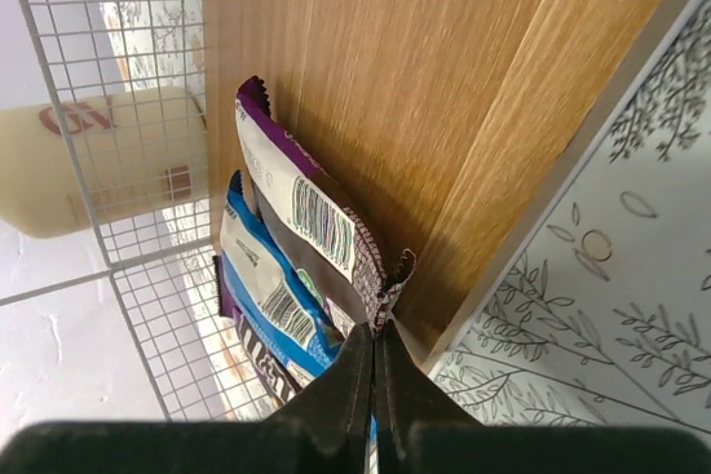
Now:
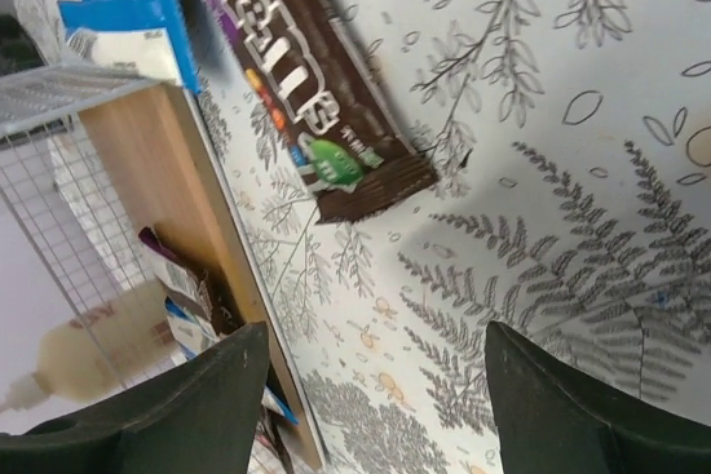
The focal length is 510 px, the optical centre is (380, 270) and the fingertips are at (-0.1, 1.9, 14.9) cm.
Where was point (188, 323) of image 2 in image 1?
[261, 248]
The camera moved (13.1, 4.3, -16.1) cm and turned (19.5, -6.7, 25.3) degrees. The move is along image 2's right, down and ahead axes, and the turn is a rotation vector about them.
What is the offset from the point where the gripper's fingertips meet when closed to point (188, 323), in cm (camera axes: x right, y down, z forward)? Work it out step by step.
Same point in image 1: (261, 248)
Lens distortion: small
With the camera's turn undone = (261, 248) rotated by (-19.5, 6.7, -25.3) degrees = (357, 462)
Disparity in x = 357 - 188 = 169 px
Pixels from centre = 357 - 380 = -23 px
Depth = (focal length * move right - pixels from centre * move ahead) / disparity = (510 * 13.1 - (-23) * (-16.1)) / 169 = (6681 - 370.3) / 169 = 6310.7 / 169 = 37.3 cm
Right of the camera ≈ -14.2 cm
Down from the camera ≈ 3.9 cm
From the fingertips = (right, down, depth) - fingertips = (-14.2, 3.9, 37.3) - (-0.1, 1.9, 14.9) = (-14.1, 2.0, 22.4) cm
Between the fingers? no
